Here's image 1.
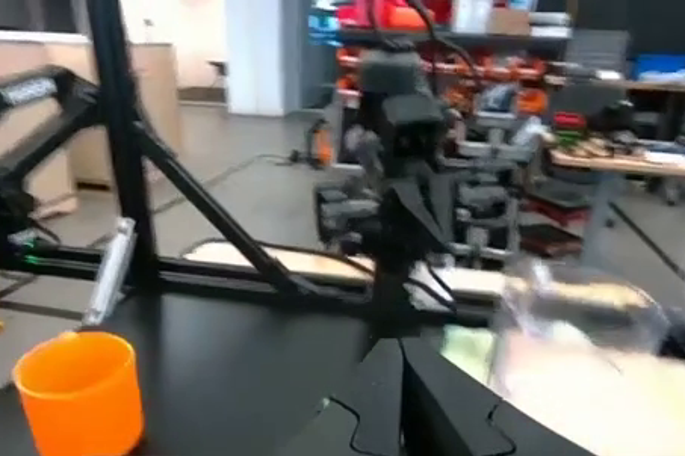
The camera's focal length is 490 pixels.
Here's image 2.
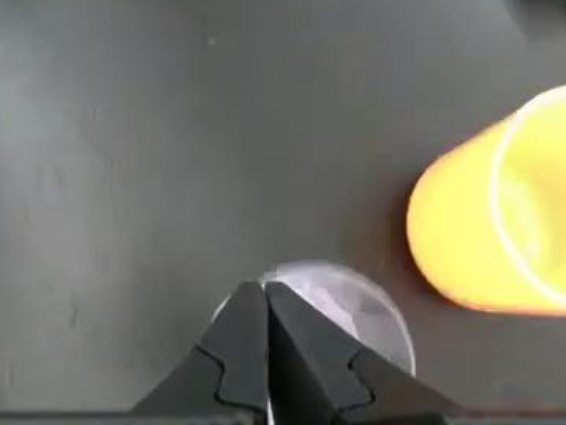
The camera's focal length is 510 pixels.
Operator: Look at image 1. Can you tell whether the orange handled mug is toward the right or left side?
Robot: Left
